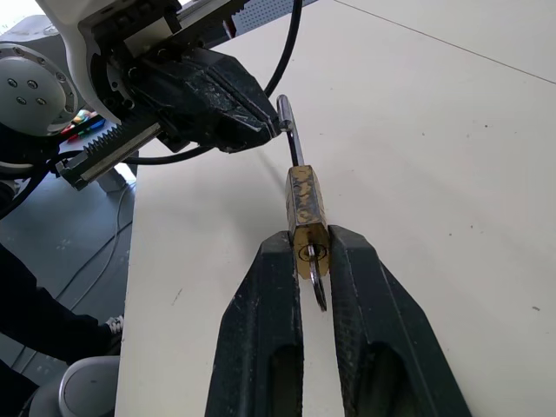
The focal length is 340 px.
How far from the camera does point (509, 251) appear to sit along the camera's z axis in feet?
0.574

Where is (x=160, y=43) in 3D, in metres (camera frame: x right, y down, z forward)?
(-0.048, -0.069, 0.141)

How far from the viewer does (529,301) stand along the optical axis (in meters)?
0.156

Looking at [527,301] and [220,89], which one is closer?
[220,89]

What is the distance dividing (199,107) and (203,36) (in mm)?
55

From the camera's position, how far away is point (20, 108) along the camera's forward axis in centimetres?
19.7

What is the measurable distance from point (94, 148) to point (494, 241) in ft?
0.664

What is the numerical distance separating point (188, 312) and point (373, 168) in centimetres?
16.4

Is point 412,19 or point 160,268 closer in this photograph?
point 160,268

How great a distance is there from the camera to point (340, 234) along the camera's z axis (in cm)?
9.0

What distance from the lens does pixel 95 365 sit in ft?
1.122

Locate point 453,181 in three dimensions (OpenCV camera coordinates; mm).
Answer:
(115, -17, 219)

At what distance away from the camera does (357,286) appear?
0.068 meters

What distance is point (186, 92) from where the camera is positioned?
121mm

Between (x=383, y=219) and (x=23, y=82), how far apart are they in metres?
0.225

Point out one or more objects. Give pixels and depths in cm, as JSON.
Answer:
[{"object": "brass padlock", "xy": [307, 211], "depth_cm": 9.8}]

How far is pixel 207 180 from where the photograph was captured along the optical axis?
318 mm

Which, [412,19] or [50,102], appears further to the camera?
[412,19]
